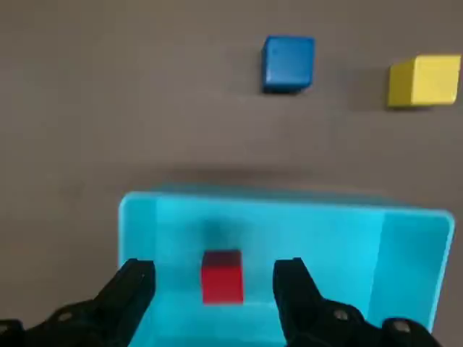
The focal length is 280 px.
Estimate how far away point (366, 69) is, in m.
0.338
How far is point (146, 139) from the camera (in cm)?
34.5
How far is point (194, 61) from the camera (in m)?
0.331
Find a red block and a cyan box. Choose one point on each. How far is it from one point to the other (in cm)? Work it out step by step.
Red block: at (221, 275), depth ≈ 31.8 cm
Cyan box: at (405, 230), depth ≈ 32.9 cm
Gap in the image plane ≈ 22.3 cm
Depth gap = 32.9 - 31.8 = 1.1 cm
Straight-line distance = sqrt(gap in the image plane^2 + depth gap^2) = sqrt(22.3^2 + 1.1^2) = 22.3 cm
